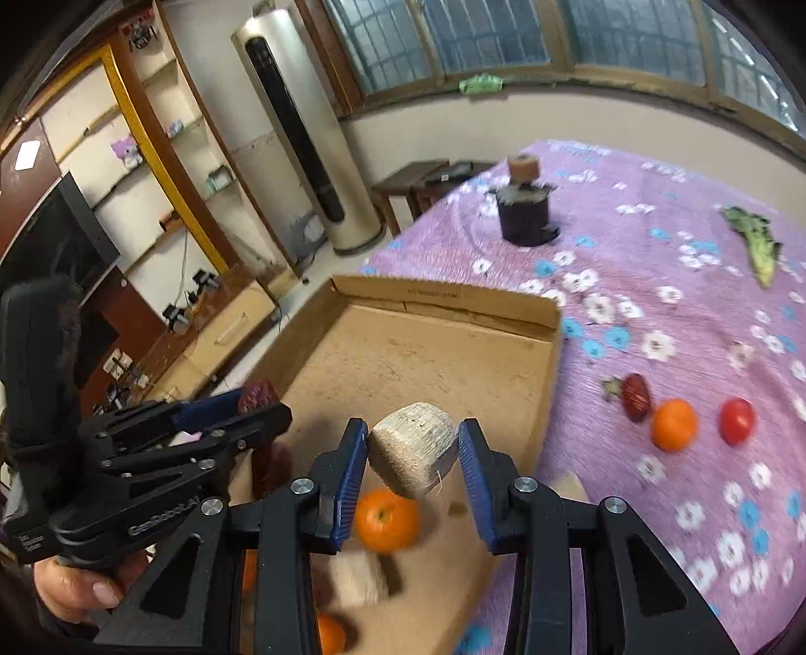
(1) If a gradient fades the image to black at its bottom edge, which of the tower fan or the beige chunk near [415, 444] would be dimmed more?
Options: the tower fan | the beige chunk
Solution: the beige chunk
(2) Suppose a depth sensor's output is colored so far things are bright and near things are dark. Which of the tower fan or the beige chunk shows up darker?
Options: the tower fan | the beige chunk
Solution: the beige chunk
(3) If the beige chunk and the tower fan were lined up directly in front of the lens without changing how far each is from it, which would stay fully visible, the tower fan or the beige chunk?
Options: the beige chunk | the tower fan
Solution: the beige chunk
